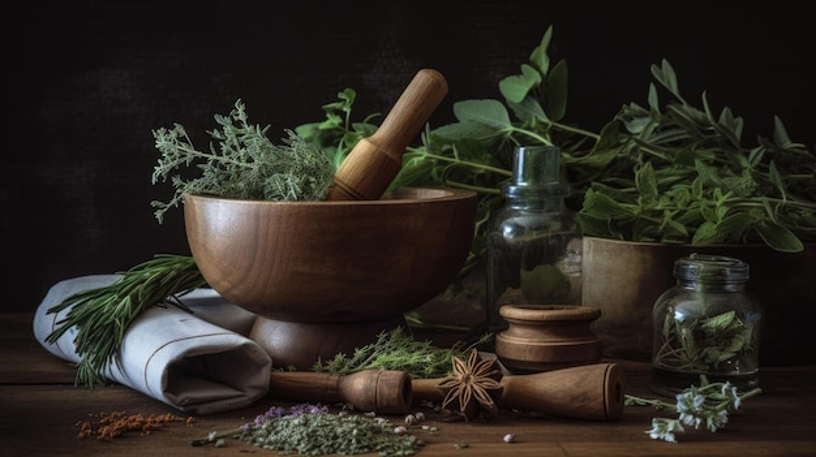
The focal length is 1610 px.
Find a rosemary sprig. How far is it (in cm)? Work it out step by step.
Location: (121, 310)
Endpoints: (50, 343), (190, 257)
Span in the image = √((190 - 50)² + (343 - 257)²) = 164 px
Physical span ≈ 10.5 cm
Depth = focal length × physical span / span in the image = 1610 × 10.5 / 164 = 103.1 cm
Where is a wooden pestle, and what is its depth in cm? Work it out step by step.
Location: (554, 392)
Endpoints: (411, 387), (622, 392)
Span in the image = √((622 - 411)² + (392 - 387)²) = 211 px
Physical span ≈ 11.9 cm
Depth = focal length × physical span / span in the image = 1610 × 11.9 / 211 = 90.8 cm
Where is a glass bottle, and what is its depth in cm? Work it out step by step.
Location: (533, 238)
Endpoints: (505, 328), (542, 146)
Span in the image = √((542 - 505)² + (328 - 146)²) = 186 px
Physical span ≈ 12.6 cm
Depth = focal length × physical span / span in the image = 1610 × 12.6 / 186 = 109.1 cm
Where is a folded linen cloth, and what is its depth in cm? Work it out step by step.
Location: (175, 350)
Endpoints: (37, 311), (269, 376)
Span in the image = √((269 - 37)² + (376 - 311)²) = 241 px
Physical span ≈ 14.5 cm
Depth = focal length × physical span / span in the image = 1610 × 14.5 / 241 = 96.9 cm
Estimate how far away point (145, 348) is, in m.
0.963
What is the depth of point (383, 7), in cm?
126.2
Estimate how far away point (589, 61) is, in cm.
127.0
